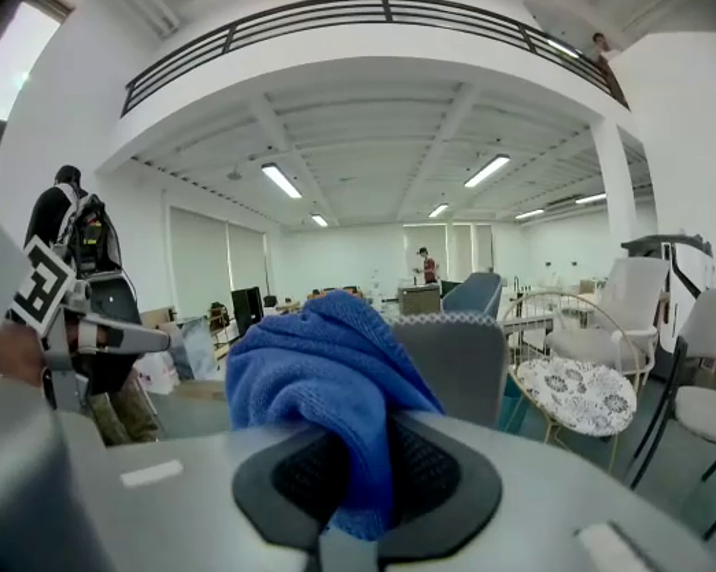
Seen from the camera, the bunched blue cloth @ column 323, row 364 lies at a depth of 0.09m.
Seen from the camera, the spot at column 468, row 137 lies at a depth of 2.32m.
Seen from the camera, the spot at column 397, row 166 lies at a depth of 3.31m.
Seen from the camera, the spot at column 431, row 329 lies at a depth of 0.23m.
Seen from the camera, the spot at column 305, row 173 lies at a depth of 3.12m.
Seen from the camera, the spot at column 347, row 302 lies at a depth of 0.10m.
The image puts the spot at column 202, row 184 at a depth of 2.96m.
The spot at column 205, row 172 has a depth from the camera of 2.61m.
